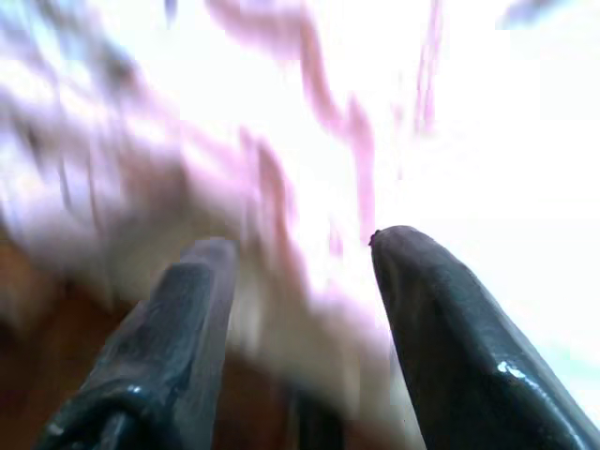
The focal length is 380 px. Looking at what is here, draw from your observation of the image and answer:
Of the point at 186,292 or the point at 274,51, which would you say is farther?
the point at 274,51

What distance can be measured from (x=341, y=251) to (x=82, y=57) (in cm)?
22.9

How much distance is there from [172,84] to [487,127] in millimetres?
245

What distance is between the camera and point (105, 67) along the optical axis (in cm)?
26.2

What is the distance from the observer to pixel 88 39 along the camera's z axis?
0.870ft

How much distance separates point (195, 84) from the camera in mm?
260

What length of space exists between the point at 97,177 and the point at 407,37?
255mm

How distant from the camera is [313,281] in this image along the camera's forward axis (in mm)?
259

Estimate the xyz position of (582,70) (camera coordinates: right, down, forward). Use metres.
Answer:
(0.247, -0.130, 0.315)

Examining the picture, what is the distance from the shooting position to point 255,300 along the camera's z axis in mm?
293

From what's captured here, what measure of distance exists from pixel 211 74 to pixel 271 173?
0.276ft

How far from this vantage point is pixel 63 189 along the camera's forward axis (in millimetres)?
266

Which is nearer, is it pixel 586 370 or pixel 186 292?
pixel 186 292

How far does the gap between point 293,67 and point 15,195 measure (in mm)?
221

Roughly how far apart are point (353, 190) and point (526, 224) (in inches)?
5.31

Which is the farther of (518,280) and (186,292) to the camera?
(518,280)

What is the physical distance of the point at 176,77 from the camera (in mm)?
260

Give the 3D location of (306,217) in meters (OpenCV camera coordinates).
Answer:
(0.007, -0.003, 0.256)

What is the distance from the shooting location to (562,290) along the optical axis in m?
0.26

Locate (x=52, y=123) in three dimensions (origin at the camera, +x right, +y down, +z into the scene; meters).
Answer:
(-0.173, -0.071, 0.265)

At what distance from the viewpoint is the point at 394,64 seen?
28.4 centimetres
